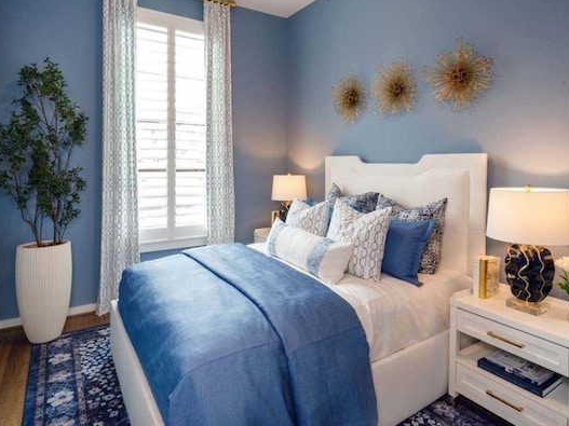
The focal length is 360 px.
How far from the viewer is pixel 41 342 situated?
269cm

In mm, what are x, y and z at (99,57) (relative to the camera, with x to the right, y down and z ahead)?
(-1687, -1416, 3234)

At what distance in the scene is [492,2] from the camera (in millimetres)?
2402

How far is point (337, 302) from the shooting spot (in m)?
1.81

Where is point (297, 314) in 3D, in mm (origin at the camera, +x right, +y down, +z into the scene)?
(57, 466, 1650)

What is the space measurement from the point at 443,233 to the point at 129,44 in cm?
311

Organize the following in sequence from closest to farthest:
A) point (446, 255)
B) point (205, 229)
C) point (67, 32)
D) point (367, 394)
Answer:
point (367, 394)
point (446, 255)
point (67, 32)
point (205, 229)

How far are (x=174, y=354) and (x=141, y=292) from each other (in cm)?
75

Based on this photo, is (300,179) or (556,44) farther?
(300,179)

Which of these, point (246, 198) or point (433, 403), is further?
point (246, 198)

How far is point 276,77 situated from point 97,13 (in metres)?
1.96

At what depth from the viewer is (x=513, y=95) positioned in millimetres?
2346

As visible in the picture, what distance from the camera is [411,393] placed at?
6.49ft

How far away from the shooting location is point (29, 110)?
106 inches

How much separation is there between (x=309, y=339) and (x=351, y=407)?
37 cm

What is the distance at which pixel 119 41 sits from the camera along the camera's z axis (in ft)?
10.6

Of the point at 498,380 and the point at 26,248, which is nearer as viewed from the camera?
the point at 498,380

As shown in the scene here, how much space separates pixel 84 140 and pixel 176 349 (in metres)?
2.57

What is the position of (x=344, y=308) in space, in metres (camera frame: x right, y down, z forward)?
(0.29, 0.47, 1.79)

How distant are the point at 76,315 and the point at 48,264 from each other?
2.63ft

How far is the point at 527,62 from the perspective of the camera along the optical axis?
2.27 m

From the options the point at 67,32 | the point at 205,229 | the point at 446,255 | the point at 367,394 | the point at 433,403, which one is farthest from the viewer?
the point at 205,229

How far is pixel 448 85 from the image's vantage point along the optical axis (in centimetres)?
268
